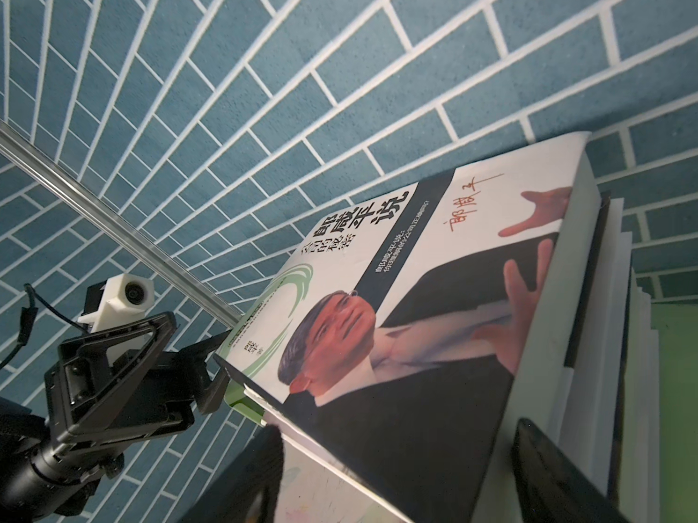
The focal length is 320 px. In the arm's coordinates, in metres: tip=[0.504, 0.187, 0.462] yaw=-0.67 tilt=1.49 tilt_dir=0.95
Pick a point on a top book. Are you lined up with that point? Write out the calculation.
Top book: at (398, 342)
Going straight down, the gripper lands at: (416, 465)
Offset right in the picture: about -0.005 m
Offset up in the picture: about 0.052 m
Picture right, in the arm's axes = (cos(yaw), sin(yaw)) = (cos(-0.67), sin(-0.67)) = (0.784, -0.621)
Picture up, in the arm's axes = (-sin(yaw), cos(yaw)) = (0.621, 0.784)
Move = offset right * picture right + offset up * picture up = -0.005 * (0.784, -0.621) + 0.052 * (0.621, 0.784) = (0.028, 0.044) m
Target = tip + move = (0.504, 0.187) + (0.028, 0.044) = (0.532, 0.231) m
Length of the move = sqrt(0.028^2 + 0.044^2) = 0.052 m
Lined up (within 0.02 m)? 0.052 >= 0.02, so no
